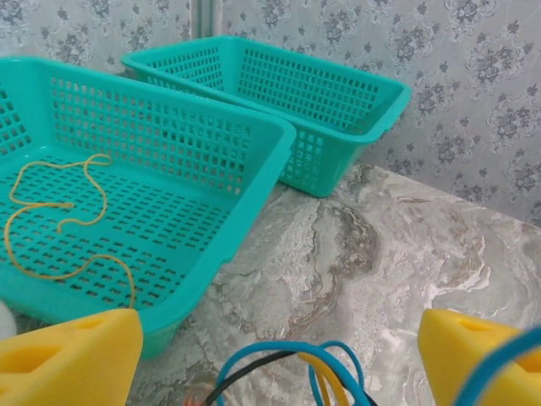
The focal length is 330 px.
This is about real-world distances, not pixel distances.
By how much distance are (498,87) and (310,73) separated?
27.7 centimetres

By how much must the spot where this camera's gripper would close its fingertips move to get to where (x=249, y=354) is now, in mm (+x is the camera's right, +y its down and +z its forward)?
(-20, 79, 156)

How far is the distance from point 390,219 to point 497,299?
13.6 cm

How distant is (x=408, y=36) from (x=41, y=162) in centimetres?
51.4

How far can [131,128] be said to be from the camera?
38.3cm

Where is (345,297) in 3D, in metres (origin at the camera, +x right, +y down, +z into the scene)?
(0.065, 0.086, 0.305)

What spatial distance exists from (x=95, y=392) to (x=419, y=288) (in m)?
0.314

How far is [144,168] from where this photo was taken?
15.65 inches

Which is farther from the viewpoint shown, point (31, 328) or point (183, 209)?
point (183, 209)

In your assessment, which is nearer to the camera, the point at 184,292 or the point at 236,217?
the point at 184,292

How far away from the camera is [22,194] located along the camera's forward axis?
1.136 ft

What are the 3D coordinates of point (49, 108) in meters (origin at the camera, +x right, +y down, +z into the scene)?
(-0.274, -0.115, 0.399)

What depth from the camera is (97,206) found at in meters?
0.347

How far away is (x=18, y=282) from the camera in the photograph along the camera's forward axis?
0.154 meters

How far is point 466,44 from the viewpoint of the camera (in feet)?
1.478

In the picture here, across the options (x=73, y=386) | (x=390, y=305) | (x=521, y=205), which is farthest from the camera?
(x=521, y=205)

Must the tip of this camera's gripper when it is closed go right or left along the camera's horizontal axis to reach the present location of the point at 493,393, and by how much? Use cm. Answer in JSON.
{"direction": "right", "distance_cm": 4.1}

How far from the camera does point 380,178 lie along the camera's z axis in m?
0.479

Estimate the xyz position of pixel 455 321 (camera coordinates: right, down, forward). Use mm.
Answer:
(44, 29, 80)

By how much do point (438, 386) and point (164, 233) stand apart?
0.292 metres

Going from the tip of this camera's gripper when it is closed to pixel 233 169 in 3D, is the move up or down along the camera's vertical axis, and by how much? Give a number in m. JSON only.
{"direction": "up", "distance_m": 0.073}

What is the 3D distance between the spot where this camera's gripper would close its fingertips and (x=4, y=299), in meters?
0.136

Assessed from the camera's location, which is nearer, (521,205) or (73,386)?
(73,386)

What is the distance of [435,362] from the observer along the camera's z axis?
85 millimetres

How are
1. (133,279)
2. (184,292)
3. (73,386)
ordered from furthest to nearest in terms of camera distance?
(133,279), (184,292), (73,386)

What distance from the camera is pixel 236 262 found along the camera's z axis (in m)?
0.320

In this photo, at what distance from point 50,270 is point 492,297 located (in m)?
0.413
